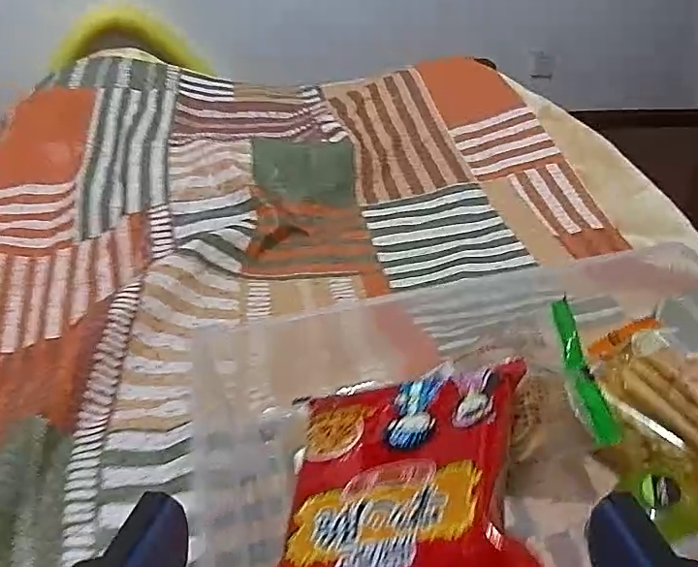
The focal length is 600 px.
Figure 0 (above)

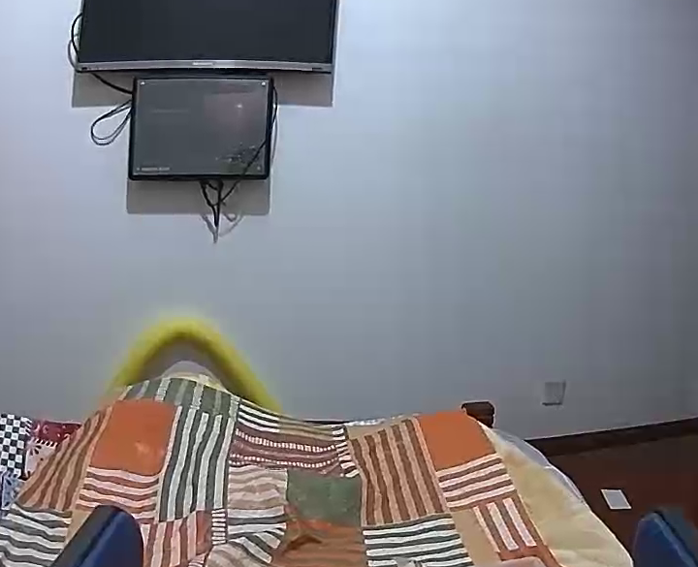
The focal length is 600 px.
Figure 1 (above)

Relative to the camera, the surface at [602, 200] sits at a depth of 196.0 centimeters.
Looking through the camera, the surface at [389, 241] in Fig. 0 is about 53.5 centimeters away.
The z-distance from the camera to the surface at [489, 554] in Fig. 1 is 65.8 centimeters.
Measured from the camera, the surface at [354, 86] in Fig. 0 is 75.8 centimeters away.
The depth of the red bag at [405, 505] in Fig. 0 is 17.5 centimeters.
